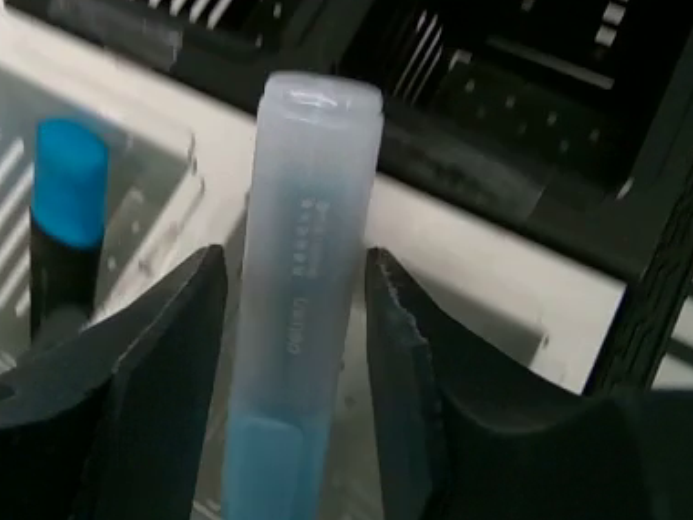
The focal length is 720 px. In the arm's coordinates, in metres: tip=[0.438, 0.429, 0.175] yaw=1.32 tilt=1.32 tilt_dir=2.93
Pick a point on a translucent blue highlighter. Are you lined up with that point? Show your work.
Translucent blue highlighter: pixel (314, 196)
Spot straight below the gripper: (293, 267)
Error right in the image ≈ 0.007 m
Error up in the image ≈ 0.008 m
Image right, in the arm's axes = (cos(yaw), sin(yaw)) = (cos(1.32), sin(1.32)) = (0.248, 0.969)
Image up, in the arm's axes = (-sin(yaw), cos(yaw)) = (-0.969, 0.248)
Move = error right × image right + error up × image up = 0.007 × (0.248, 0.969) + 0.008 × (-0.969, 0.248) = (-0.006, 0.009) m
Goal = tip + move = (0.438, 0.429) + (-0.006, 0.009) = (0.432, 0.438) m
Distance to move = √((-0.006)² + 0.009²) = 0.011 m
Lined up (within 0.02 m)? 0.011 < 0.02, so yes
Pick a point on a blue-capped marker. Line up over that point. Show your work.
Blue-capped marker: pixel (68, 196)
Spot straight below the gripper: (293, 267)
Error right in the image ≈ -0.074 m
Error up in the image ≈ 0.037 m
Image right, in the arm's axes = (cos(yaw), sin(yaw)) = (cos(1.32), sin(1.32)) = (0.248, 0.969)
Image up, in the arm's axes = (-sin(yaw), cos(yaw)) = (-0.969, 0.248)
Move = error right × image right + error up × image up = -0.074 × (0.248, 0.969) + 0.037 × (-0.969, 0.248) = (-0.054, -0.063) m
Goal = tip + move = (0.438, 0.429) + (-0.054, -0.063) = (0.384, 0.366) m
Distance to move = √((-0.054)² + (-0.063)²) = 0.083 m
Lined up already (within 0.02 m)? 0.083 ≥ 0.02, so no
